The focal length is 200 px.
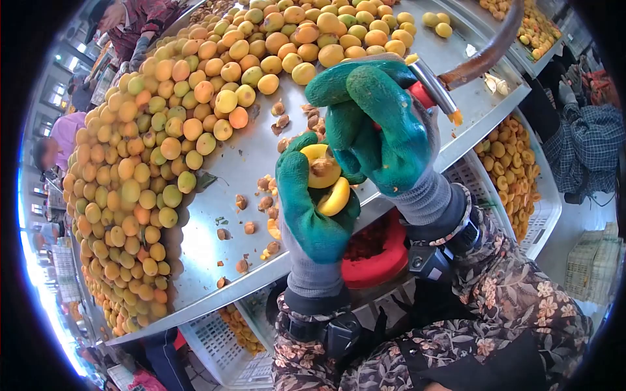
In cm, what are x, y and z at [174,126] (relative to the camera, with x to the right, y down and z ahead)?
(-29.7, -12.8, 29.6)

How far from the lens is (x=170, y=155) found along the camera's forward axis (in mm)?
304

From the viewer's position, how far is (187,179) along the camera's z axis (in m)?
0.318

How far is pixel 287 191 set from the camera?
0.589 feet

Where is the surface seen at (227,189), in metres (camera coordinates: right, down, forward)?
(-0.180, -0.005, 0.334)

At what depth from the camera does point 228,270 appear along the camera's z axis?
1.031 feet

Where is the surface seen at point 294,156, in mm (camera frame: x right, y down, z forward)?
(-30, -34, 186)

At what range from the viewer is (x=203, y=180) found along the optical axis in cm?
34.5

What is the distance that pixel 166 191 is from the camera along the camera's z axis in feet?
1.026

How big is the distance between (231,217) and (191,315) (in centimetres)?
21.5

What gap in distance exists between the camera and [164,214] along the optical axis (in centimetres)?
31.3

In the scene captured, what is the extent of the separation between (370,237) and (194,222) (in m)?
0.485

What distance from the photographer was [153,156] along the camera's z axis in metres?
0.293

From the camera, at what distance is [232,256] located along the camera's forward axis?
1.040 ft
